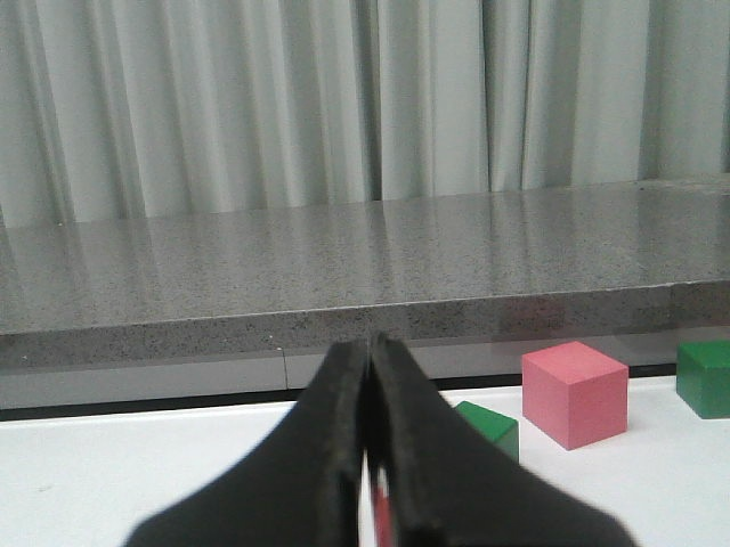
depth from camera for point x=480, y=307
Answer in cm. 53.8
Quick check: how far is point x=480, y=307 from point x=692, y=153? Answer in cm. 87.6
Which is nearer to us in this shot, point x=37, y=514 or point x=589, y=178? point x=37, y=514
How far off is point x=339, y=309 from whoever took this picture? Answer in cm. 54.1
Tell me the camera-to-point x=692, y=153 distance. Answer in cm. 116.1
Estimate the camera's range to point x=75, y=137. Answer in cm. 113.3
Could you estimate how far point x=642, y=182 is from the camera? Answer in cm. 111.3
